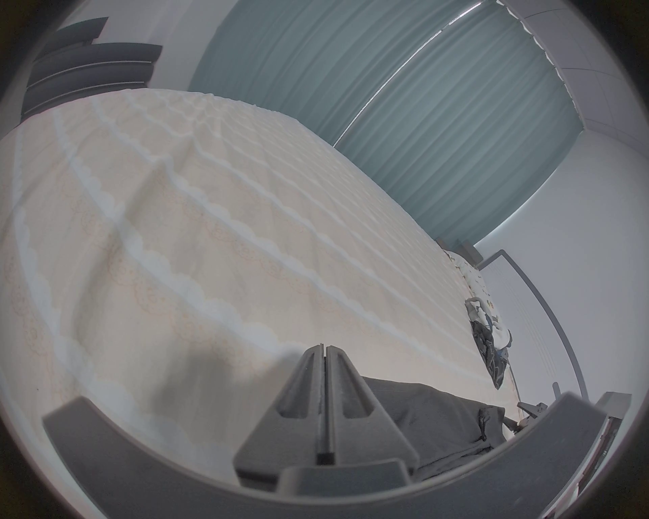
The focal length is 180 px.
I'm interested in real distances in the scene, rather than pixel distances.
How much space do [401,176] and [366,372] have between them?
1578 mm

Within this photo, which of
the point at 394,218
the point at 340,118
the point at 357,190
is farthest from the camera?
the point at 340,118

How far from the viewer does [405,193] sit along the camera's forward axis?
55.63 inches

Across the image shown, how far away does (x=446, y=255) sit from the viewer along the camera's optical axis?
116.8 cm

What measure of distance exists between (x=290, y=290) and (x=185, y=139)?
25.1 cm

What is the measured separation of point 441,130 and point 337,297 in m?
1.660

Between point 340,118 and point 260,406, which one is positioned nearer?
point 260,406

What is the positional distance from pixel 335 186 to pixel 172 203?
368mm

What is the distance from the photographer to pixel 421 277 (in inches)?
16.43

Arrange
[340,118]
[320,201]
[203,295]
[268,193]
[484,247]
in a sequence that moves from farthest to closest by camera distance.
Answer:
[484,247]
[340,118]
[320,201]
[268,193]
[203,295]

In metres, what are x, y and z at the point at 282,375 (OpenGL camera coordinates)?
(-0.027, -0.076, -0.100)

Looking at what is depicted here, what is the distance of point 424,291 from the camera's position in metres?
0.367

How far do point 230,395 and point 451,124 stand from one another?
5.967 feet

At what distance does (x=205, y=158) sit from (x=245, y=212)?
10.7 cm

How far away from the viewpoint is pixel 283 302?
0.448ft

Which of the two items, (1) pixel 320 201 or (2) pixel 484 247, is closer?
(1) pixel 320 201

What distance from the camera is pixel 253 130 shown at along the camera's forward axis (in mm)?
343

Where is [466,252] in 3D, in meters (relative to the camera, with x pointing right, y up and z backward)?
(1.408, 0.072, -1.440)

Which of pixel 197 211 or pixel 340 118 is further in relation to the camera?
pixel 340 118

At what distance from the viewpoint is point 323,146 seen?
760mm

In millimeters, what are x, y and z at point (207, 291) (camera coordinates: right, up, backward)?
(-78, -21, -103)

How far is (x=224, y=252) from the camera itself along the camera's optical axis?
13.0cm

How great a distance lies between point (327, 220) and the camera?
10.82 inches
